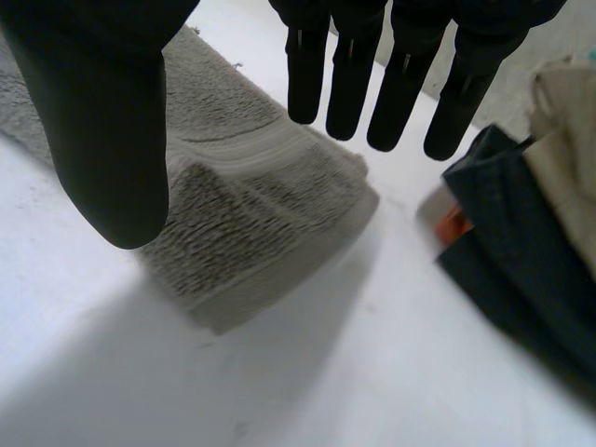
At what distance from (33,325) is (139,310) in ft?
0.12

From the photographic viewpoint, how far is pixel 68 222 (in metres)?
0.16

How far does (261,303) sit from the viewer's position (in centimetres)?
17.9

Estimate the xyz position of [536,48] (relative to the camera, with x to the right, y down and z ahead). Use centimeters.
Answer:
(34.4, -24.4, 51.7)

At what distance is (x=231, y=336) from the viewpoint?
0.528 ft

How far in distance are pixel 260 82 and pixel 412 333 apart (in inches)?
10.06

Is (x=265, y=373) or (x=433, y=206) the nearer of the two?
(x=265, y=373)

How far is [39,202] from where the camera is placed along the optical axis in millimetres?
162

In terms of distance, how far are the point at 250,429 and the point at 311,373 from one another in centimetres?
3.8

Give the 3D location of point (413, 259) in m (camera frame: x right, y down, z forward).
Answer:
(0.085, 0.028, 0.263)

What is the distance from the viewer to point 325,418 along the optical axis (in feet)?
0.51

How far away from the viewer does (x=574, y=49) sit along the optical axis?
19.72 inches

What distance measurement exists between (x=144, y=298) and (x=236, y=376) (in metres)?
0.05

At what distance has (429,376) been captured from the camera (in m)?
0.20

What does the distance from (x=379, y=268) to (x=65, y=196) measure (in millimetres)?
181

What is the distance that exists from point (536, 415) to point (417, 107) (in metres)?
0.42

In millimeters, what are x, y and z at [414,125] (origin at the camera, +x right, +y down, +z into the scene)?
(152, -120, 463)

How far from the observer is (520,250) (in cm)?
21.0

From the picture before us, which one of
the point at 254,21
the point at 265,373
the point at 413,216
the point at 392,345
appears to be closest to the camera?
the point at 265,373

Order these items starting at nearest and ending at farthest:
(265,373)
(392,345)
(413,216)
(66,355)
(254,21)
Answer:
(66,355) < (265,373) < (392,345) < (413,216) < (254,21)

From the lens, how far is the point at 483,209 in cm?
21.8

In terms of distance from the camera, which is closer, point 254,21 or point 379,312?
point 379,312
